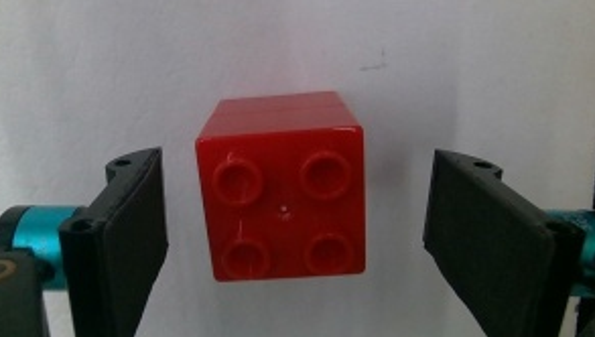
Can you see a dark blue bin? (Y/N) N
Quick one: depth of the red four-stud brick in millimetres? 84 mm
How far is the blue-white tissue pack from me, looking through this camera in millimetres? no blue-white tissue pack in view
